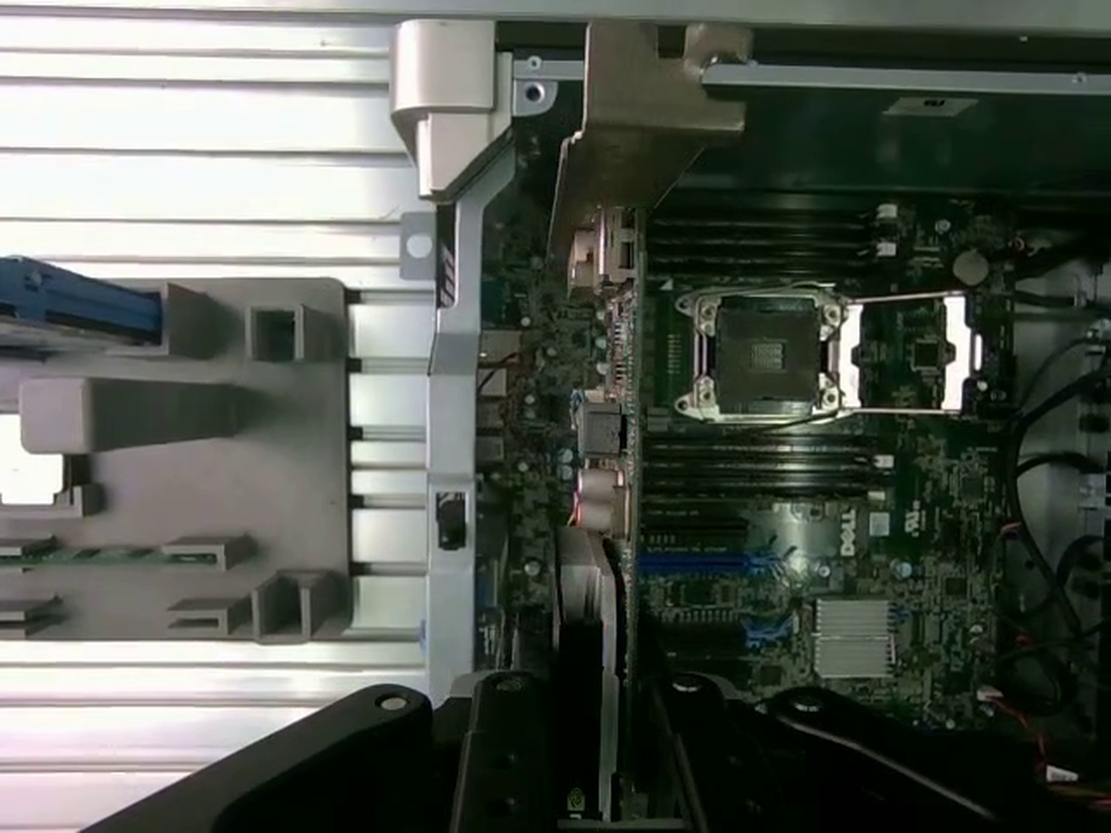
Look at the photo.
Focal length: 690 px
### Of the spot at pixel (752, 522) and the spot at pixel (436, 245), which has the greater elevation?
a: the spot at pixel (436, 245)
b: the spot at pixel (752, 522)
a: the spot at pixel (436, 245)

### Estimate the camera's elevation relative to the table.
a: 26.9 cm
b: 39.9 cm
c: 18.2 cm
b: 39.9 cm

